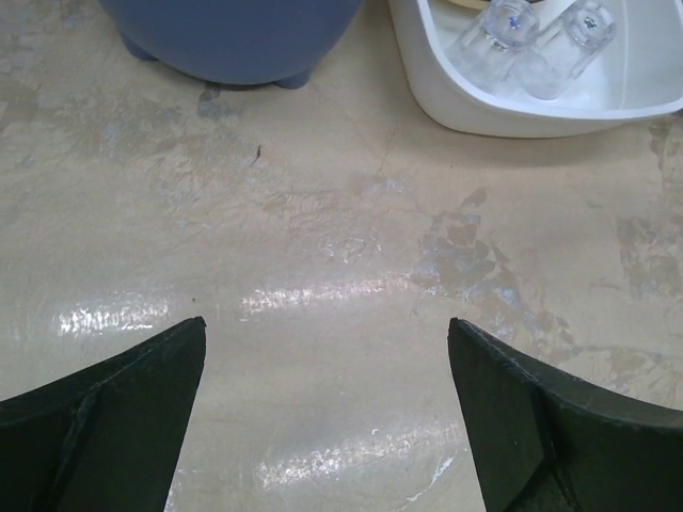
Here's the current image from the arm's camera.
Please report the distance between the fingertips and the blue bin at column 229, row 37. A rough figure will do. Write numbers in words.
Twenty-one centimetres
